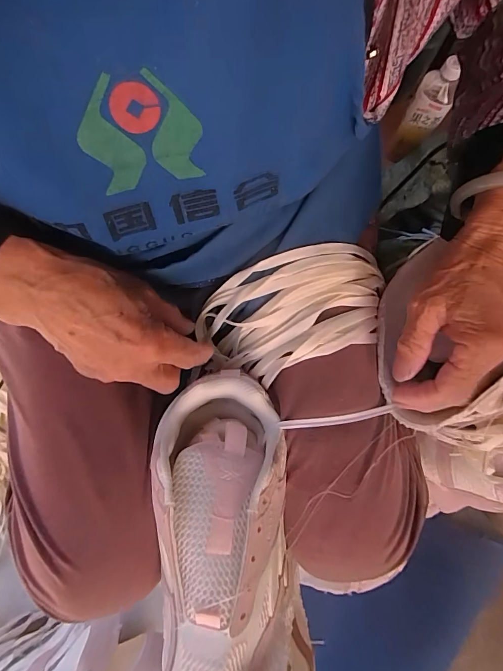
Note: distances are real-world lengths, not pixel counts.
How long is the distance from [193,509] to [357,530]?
0.383ft

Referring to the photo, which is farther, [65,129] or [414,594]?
[414,594]

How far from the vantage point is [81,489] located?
0.269 metres

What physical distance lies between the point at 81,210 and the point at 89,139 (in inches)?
1.61

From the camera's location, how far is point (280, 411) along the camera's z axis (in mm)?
300

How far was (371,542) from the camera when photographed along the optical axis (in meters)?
0.285

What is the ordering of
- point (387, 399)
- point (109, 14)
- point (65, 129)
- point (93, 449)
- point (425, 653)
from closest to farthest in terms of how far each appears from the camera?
point (109, 14)
point (65, 129)
point (93, 449)
point (387, 399)
point (425, 653)

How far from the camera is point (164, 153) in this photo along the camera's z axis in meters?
0.208

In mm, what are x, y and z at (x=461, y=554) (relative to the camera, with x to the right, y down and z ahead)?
(312, 321, 603)

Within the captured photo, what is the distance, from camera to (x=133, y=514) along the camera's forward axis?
0.275 m

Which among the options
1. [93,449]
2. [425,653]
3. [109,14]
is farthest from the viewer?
[425,653]

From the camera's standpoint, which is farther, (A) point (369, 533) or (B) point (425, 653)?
(B) point (425, 653)

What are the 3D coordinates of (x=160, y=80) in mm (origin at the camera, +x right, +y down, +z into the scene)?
(-45, -125, 175)

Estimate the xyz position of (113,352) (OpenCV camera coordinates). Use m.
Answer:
(-0.086, 0.009, 0.238)

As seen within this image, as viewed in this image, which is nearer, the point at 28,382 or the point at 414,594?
the point at 28,382

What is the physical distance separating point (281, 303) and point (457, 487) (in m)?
0.340

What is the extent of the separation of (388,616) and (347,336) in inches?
21.13

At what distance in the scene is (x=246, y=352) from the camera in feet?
1.053

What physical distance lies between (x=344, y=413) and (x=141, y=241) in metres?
0.191

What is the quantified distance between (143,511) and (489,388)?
24.6 cm

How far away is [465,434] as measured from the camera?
0.346 metres

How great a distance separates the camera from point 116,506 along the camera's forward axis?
0.272 meters

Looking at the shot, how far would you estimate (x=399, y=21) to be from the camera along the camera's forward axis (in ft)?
0.567
